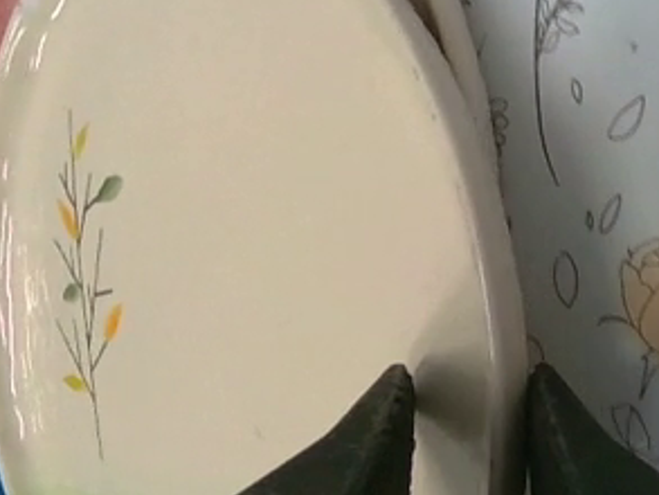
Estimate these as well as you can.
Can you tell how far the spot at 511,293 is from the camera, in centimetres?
14.4 cm
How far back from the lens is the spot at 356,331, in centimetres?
17.7 cm
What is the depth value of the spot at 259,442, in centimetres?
20.3 cm
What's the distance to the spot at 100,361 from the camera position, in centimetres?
25.1 cm
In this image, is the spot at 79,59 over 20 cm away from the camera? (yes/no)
yes
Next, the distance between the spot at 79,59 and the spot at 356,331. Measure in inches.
4.6 in
